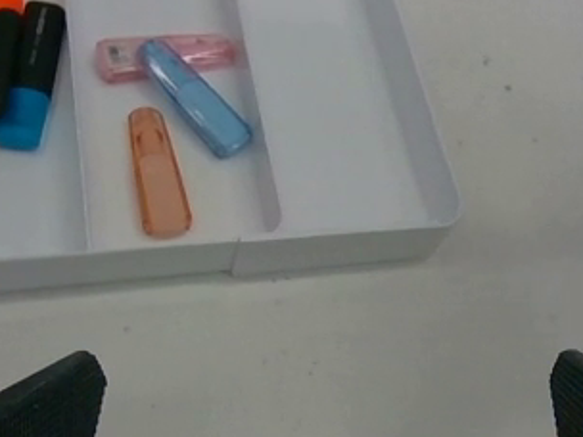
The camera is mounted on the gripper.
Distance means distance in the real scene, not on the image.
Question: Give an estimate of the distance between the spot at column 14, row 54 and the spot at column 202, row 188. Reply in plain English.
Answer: The segment joining the spot at column 14, row 54 and the spot at column 202, row 188 has a length of 5 in.

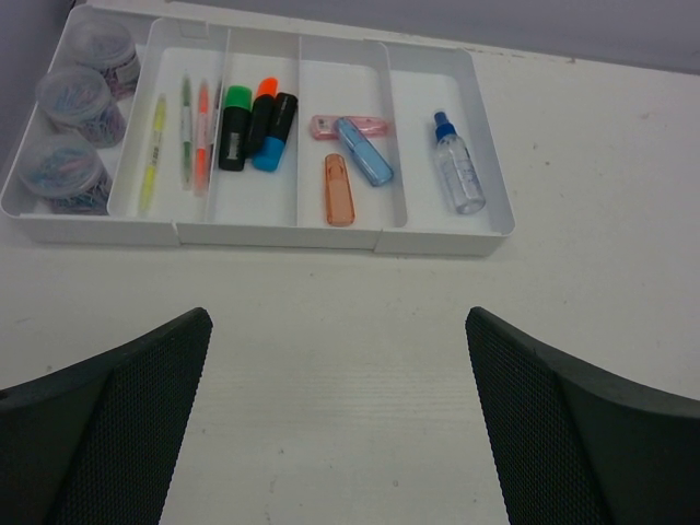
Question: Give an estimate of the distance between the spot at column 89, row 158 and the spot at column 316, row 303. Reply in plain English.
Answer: The segment joining the spot at column 89, row 158 and the spot at column 316, row 303 has a length of 9 in.

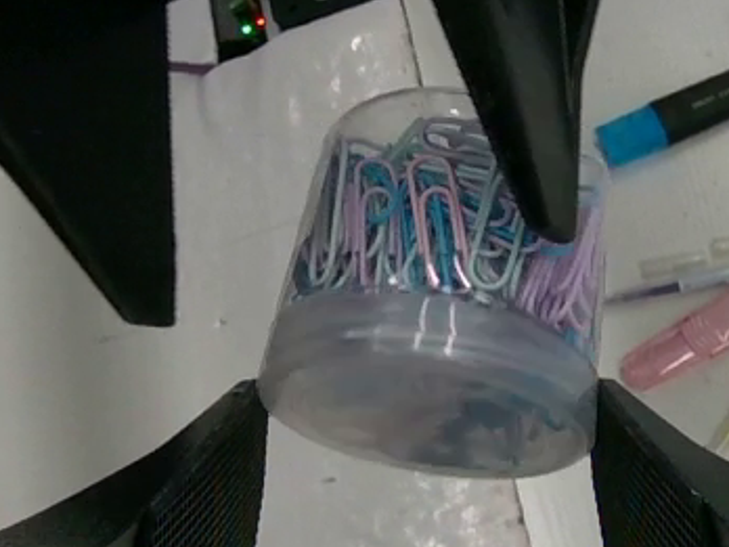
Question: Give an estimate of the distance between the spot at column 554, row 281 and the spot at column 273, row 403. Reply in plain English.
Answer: The segment joining the spot at column 554, row 281 and the spot at column 273, row 403 has a length of 2 in.

